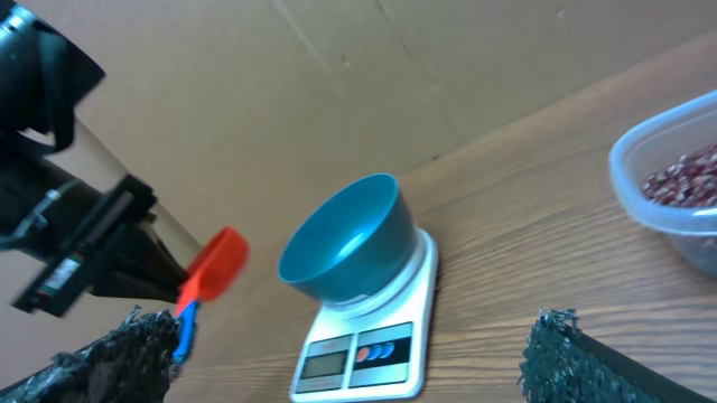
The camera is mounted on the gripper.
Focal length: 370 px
Q1. If the gripper were to line up with the orange scoop, would it shift left or right?
A1. left

Q2. What's the approach distance from the fingertips to the orange scoop?
A2. 14.2 centimeters

Q3. In the wrist cam view, is the white scale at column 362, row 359 up or down from where the gripper points, and by how much?
A3. 20.7 centimeters down

